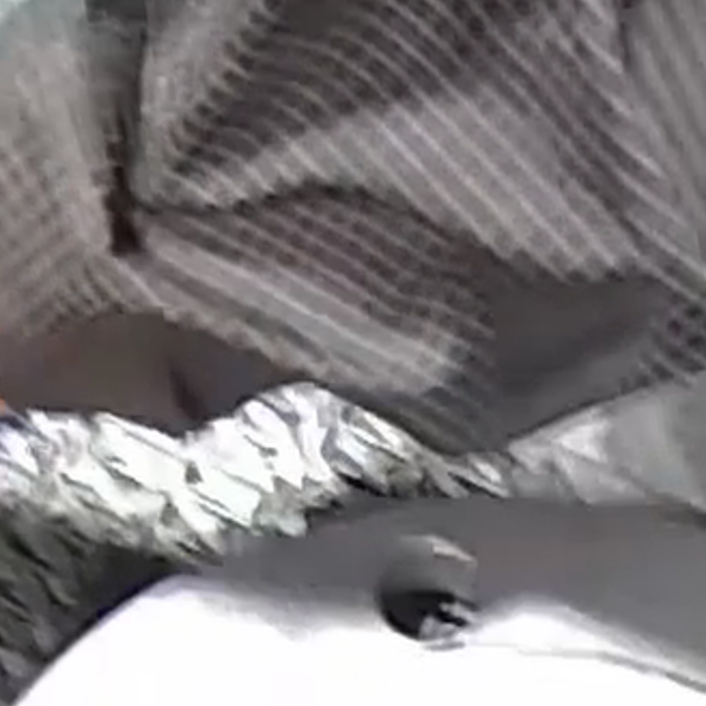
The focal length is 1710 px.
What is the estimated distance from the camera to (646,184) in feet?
0.735

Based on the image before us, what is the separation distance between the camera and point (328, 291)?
0.259 meters

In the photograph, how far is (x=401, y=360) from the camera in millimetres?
261

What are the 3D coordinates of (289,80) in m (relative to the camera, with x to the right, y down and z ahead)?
(-0.009, -0.038, 0.241)

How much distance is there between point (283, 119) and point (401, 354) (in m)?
0.041

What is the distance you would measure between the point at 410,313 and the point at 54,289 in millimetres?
53

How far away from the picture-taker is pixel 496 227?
236 mm

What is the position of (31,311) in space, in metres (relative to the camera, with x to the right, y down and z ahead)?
(-0.048, -0.006, 0.252)

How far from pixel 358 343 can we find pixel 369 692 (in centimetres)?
7.5

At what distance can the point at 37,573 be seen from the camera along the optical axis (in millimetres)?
444

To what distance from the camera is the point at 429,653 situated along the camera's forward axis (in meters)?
0.307

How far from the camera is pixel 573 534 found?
31.9cm

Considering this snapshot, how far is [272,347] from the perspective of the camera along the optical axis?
0.826 ft

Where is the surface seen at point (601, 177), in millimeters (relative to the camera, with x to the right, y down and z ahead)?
(32, -23, 228)

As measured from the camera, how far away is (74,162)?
0.792 feet
